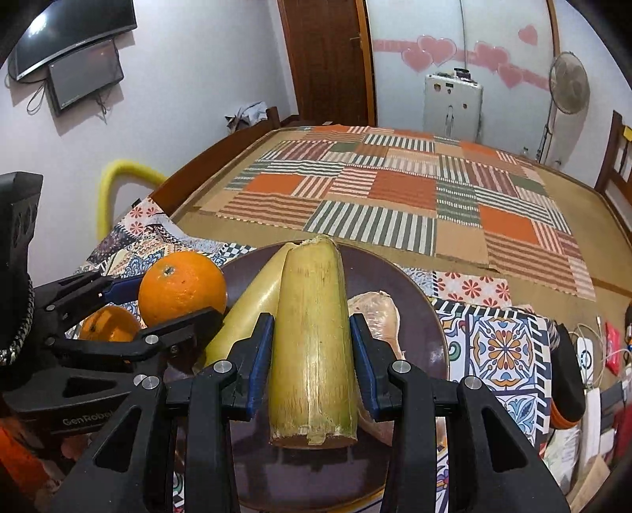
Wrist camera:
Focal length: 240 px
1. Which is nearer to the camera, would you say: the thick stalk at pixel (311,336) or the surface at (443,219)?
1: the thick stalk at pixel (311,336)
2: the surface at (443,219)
1
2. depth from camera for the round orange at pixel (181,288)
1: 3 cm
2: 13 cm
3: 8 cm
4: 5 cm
2
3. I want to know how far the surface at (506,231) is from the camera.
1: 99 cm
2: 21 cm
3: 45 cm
3
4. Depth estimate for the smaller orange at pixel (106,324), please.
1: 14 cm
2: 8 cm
1
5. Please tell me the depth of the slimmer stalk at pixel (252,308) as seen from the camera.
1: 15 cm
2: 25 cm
1
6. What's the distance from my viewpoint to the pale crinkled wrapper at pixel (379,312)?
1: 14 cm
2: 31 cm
1
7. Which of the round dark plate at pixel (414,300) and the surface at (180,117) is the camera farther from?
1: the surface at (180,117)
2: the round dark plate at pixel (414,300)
1
